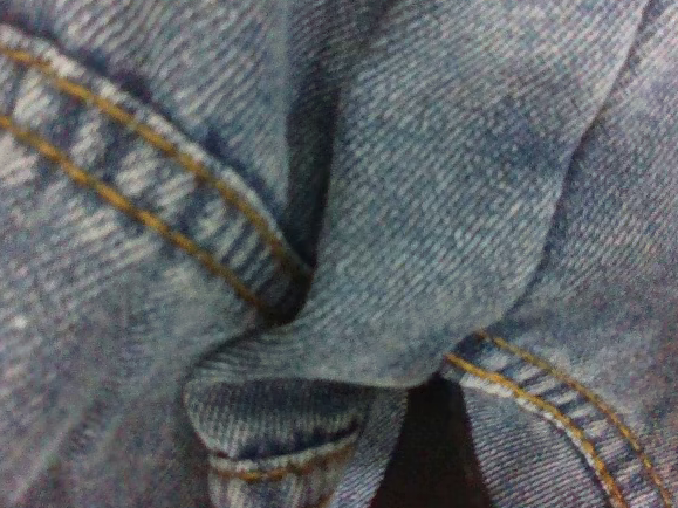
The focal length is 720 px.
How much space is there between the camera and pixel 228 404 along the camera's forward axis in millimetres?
104

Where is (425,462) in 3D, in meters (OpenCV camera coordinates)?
(0.011, 0.027, 0.092)

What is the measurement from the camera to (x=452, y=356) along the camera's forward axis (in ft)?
0.36

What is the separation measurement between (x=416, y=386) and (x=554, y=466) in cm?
2.7

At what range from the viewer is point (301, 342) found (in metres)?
0.10

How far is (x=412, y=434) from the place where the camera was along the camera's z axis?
0.10 meters

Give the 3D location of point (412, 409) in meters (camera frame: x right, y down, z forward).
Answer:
(0.011, 0.023, 0.107)

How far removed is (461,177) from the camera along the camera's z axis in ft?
0.31

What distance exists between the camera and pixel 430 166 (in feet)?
0.31

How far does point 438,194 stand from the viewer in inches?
3.74

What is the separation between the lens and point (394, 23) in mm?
93

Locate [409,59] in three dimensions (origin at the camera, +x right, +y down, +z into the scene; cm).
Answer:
(0.9, -2.5, 9.3)

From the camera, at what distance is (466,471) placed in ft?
0.30

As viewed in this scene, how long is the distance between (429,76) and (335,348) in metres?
0.04
